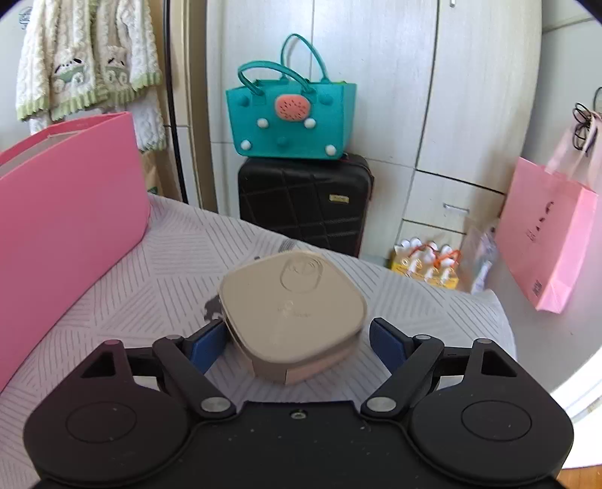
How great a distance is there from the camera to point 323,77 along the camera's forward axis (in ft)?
2.27

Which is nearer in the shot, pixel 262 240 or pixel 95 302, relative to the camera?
pixel 95 302

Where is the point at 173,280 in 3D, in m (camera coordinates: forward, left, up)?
(0.192, 0.091, -0.014)

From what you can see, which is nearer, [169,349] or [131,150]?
[169,349]

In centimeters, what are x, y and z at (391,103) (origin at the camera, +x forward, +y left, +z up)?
(69.8, -27.6, 46.2)

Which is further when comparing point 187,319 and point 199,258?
point 199,258

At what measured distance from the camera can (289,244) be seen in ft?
0.71

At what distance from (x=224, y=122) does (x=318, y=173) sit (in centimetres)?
44.0

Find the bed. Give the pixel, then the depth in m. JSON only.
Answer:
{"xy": [151, 286], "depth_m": 0.185}

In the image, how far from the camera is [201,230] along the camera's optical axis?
234 mm

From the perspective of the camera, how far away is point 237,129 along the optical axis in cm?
68.2

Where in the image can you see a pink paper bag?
(546, 233)

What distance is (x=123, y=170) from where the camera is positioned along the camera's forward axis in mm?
178

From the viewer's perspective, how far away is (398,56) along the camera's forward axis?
1.961 feet

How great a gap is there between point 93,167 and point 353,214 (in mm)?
646

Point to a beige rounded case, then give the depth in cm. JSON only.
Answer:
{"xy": [294, 309], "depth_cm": 14.7}

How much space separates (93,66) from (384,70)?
3.101 ft

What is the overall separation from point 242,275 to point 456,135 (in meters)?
0.84

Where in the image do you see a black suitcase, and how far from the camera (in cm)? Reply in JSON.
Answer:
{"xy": [305, 202], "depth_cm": 72.6}

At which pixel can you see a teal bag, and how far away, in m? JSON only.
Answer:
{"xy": [290, 116], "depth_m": 0.613}

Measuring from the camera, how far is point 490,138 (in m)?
0.65

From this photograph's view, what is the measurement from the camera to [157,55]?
2.415 feet
